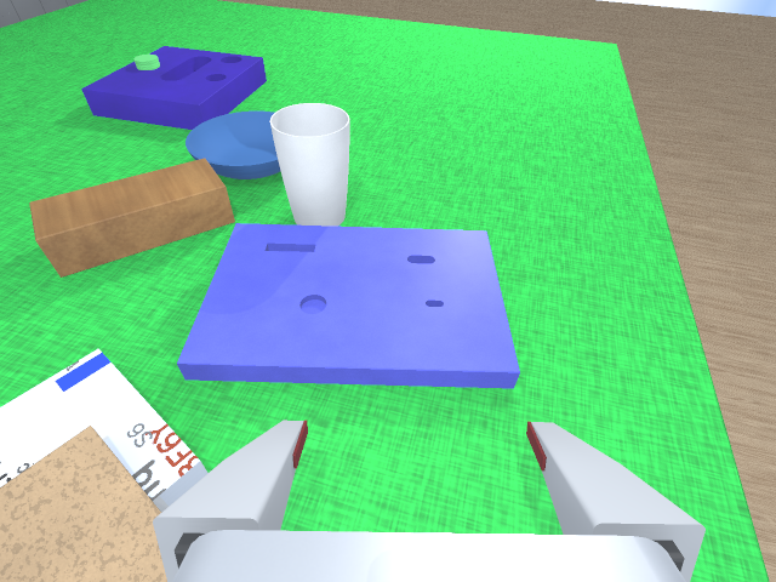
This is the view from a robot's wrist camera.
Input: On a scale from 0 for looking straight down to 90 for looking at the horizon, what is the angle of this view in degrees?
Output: 45 degrees.
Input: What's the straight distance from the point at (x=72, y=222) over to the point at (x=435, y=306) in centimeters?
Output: 23.4cm.
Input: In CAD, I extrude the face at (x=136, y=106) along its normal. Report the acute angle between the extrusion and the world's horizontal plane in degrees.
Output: 0 degrees.
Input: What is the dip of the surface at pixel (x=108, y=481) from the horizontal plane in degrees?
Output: 18 degrees.
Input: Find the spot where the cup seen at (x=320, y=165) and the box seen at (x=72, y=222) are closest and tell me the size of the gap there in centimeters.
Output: 4.0cm.
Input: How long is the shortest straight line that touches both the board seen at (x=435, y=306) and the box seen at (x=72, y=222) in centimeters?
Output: 2.2cm.
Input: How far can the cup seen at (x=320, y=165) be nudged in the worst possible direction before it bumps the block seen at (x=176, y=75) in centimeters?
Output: 16.3cm.
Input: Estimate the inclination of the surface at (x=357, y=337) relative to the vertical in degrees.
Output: 90 degrees.
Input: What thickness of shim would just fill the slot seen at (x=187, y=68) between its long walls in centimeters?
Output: 2.7cm.
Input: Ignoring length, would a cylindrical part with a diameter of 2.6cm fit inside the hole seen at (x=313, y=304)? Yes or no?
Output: No.
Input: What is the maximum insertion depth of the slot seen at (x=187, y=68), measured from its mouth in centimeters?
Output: 1.4cm.
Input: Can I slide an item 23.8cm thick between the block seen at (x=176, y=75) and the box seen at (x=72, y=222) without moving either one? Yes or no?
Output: No.
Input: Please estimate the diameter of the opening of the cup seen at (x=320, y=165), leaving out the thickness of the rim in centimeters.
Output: 5.0cm.
